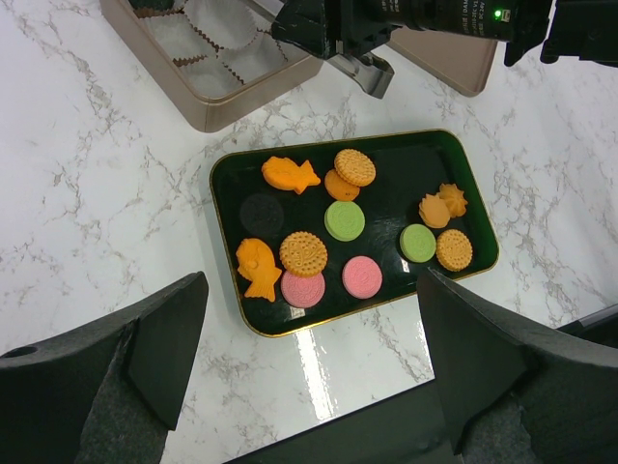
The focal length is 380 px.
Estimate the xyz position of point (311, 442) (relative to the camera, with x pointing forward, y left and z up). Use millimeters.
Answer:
(350, 3, -195)

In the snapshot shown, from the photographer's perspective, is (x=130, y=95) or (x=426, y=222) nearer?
(x=130, y=95)

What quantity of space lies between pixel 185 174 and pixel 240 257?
10.3cm

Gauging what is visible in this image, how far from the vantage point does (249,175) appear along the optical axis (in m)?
0.391

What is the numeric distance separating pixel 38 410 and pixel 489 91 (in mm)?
621

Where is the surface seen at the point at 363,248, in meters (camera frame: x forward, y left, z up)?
(0.413, -0.053, -0.017)

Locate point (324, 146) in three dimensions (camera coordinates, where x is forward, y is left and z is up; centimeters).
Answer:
(41.1, -1.1, 9.4)

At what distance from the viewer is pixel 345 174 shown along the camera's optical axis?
40.4 centimetres

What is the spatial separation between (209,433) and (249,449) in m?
0.039

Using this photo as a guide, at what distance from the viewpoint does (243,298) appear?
0.358 meters

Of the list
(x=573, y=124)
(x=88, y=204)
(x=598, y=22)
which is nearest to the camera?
(x=598, y=22)

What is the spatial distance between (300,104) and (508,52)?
0.810 ft

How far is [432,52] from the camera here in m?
0.529

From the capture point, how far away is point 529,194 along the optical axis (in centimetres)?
52.3

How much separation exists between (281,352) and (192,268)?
116 millimetres

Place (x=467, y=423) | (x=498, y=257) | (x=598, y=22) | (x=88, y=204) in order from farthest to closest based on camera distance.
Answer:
(x=498, y=257) > (x=88, y=204) > (x=598, y=22) > (x=467, y=423)

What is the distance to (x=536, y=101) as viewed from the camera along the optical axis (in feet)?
1.898

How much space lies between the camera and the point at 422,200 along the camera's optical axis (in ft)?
1.429

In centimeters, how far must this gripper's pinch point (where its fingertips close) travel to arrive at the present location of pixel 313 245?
23.1

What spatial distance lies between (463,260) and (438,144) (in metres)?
0.152

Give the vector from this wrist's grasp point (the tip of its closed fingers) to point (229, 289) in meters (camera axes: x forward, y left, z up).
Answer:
(0.212, 0.080, -0.035)

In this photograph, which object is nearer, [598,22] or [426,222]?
[598,22]

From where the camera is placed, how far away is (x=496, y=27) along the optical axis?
0.220 meters

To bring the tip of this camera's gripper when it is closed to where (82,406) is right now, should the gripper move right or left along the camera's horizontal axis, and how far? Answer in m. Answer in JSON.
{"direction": "left", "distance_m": 0.042}

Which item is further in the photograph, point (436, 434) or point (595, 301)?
point (595, 301)

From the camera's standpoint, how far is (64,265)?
32.2 cm

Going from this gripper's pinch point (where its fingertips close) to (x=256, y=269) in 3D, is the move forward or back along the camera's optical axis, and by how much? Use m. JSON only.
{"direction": "forward", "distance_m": 0.206}
